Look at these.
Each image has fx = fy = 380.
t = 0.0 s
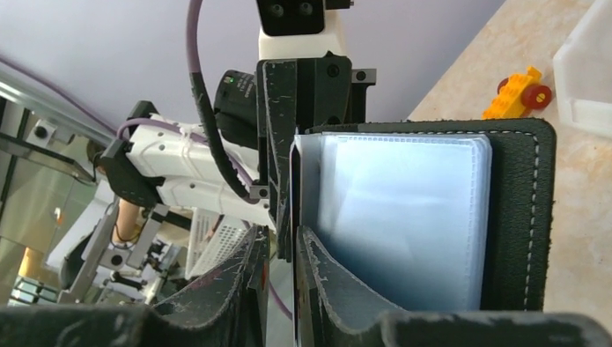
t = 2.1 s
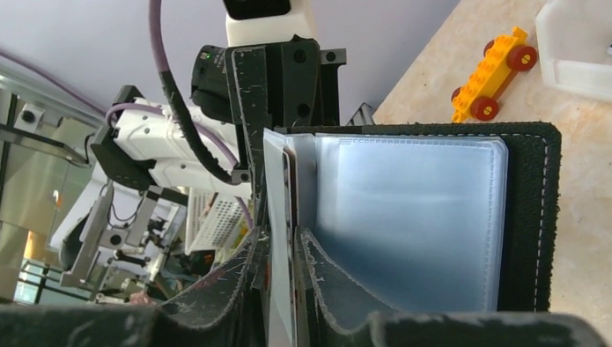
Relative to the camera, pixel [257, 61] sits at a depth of 23.1 cm.
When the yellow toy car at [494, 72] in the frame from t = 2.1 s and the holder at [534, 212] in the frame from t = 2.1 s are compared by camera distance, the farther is the yellow toy car.
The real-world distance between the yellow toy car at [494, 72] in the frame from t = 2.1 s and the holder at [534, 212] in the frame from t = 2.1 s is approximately 39.0 cm.
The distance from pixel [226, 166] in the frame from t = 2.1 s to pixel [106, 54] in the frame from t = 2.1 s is 45.7 cm.
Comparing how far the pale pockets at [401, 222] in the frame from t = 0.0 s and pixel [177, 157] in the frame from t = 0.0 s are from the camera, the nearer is the pale pockets at [401, 222] in the frame from t = 0.0 s.
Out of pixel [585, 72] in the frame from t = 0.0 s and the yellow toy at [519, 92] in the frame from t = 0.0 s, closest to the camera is pixel [585, 72] in the frame from t = 0.0 s.
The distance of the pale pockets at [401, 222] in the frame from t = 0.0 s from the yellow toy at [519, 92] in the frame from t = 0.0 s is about 39.6 cm.
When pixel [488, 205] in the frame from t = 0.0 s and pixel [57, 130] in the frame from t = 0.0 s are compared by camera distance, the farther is pixel [57, 130] in the frame from t = 0.0 s.
